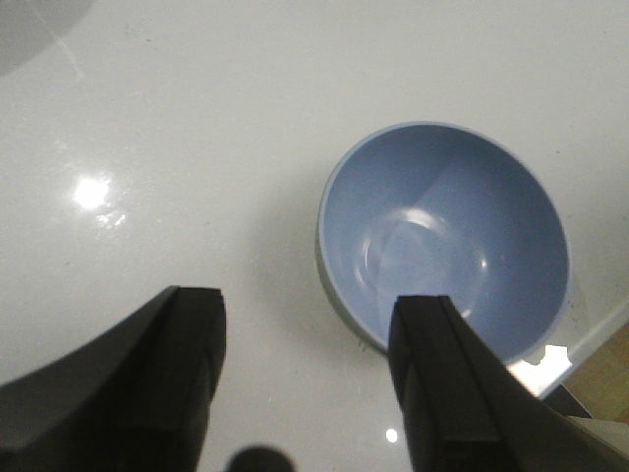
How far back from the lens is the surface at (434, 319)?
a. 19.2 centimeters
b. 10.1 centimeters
b
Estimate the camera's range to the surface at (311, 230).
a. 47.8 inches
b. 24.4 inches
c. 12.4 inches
c
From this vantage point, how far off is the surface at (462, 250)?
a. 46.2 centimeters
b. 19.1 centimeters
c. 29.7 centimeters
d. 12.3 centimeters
c
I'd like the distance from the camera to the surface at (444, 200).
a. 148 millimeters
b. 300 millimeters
b
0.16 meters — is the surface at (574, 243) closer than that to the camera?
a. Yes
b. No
b
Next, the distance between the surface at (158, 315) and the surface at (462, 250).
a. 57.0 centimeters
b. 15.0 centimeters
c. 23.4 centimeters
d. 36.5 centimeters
c
